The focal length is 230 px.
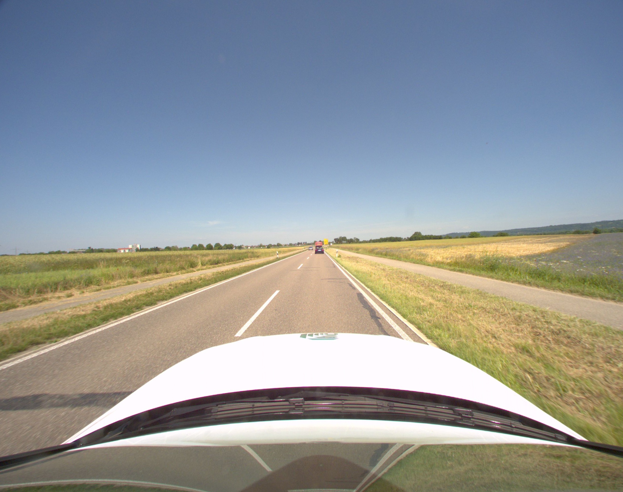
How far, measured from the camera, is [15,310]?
7441 mm

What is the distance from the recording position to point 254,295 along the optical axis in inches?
289

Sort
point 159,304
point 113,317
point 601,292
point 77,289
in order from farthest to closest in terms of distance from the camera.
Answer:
point 77,289 > point 601,292 > point 159,304 > point 113,317

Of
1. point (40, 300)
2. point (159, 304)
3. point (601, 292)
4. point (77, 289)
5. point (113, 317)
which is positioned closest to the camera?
point (113, 317)

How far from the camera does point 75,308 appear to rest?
6.40 m

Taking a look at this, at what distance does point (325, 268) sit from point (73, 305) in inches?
462

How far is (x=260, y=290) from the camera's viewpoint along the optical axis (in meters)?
8.09

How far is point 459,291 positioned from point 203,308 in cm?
770

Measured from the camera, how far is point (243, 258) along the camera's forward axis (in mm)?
33825

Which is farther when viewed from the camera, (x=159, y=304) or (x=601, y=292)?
(x=601, y=292)

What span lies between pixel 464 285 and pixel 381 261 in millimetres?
13350

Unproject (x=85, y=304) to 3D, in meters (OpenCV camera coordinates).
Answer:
(-7.05, 1.80, 7.14)

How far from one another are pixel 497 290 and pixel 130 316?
10.8m

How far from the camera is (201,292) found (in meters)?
7.90

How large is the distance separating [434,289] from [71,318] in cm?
962

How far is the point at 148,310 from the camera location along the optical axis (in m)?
5.75

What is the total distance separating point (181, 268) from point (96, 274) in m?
7.14

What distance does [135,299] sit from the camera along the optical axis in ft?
22.4

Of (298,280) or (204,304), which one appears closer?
(204,304)

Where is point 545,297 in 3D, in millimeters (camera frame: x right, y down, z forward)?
(6663, 1521, 6761)

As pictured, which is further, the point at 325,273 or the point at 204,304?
the point at 325,273

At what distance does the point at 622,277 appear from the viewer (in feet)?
23.4

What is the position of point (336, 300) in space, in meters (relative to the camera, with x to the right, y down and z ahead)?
(0.58, 1.54, 6.45)
